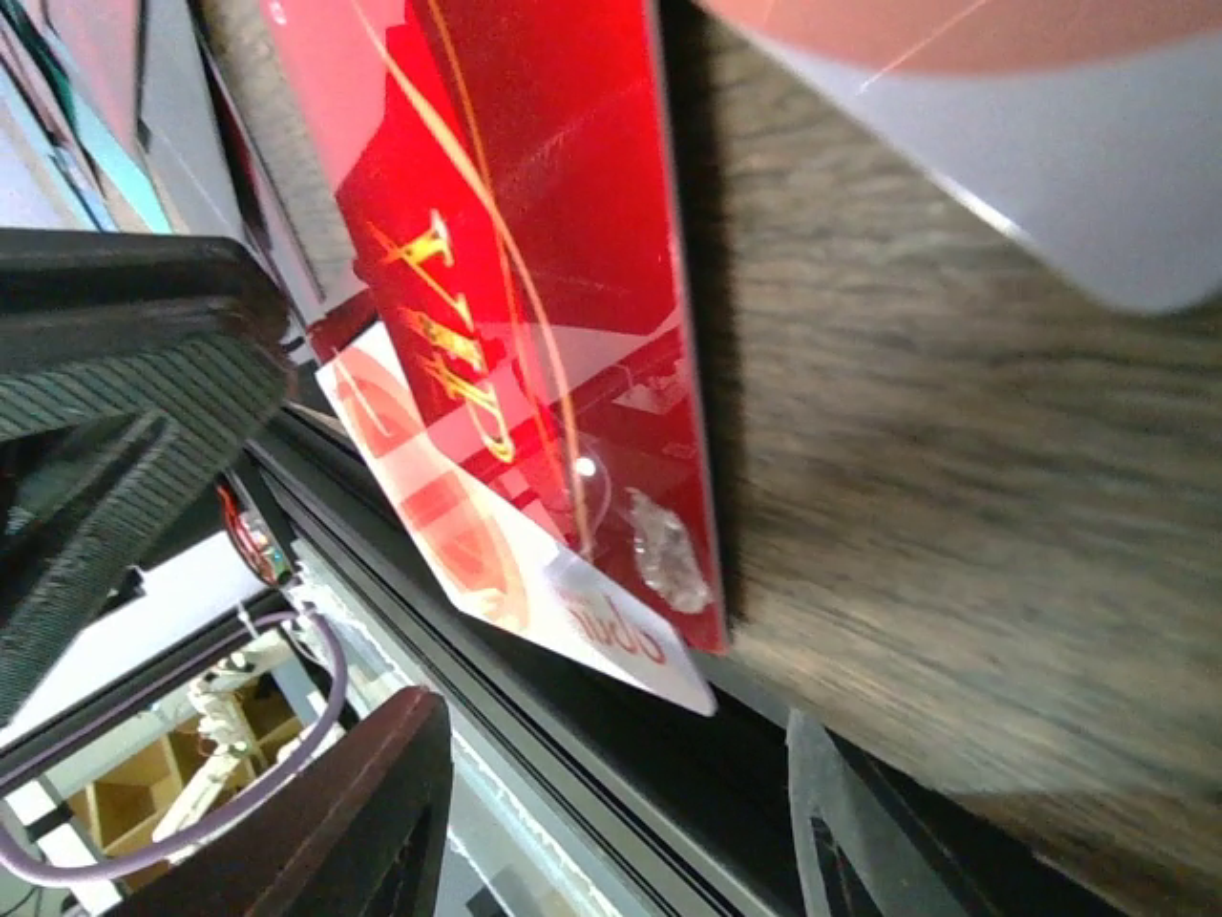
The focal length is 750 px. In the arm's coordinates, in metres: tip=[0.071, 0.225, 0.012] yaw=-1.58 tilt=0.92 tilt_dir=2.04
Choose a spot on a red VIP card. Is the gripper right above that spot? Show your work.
Red VIP card: at (489, 134)
Spot straight below the gripper: (643, 708)
Offset right in the picture: about -0.017 m
Offset up in the picture: about 0.070 m
Picture right, in the arm's axes = (cos(yaw), sin(yaw)) = (cos(-1.58), sin(-1.58)) = (-0.009, -1.000)
Picture up, in the arm's axes = (-sin(yaw), cos(yaw)) = (1.000, -0.009)
Move = offset right * picture right + offset up * picture up = -0.017 * (-0.009, -1.000) + 0.070 * (1.000, -0.009) = (0.070, 0.016) m
Target = tip + move = (0.071, 0.225) + (0.070, 0.016) = (0.141, 0.241) m
Length of the move = sqrt(0.070^2 + 0.016^2) = 0.072 m
Lined up (within 0.02 m)? 0.072 >= 0.02, so no
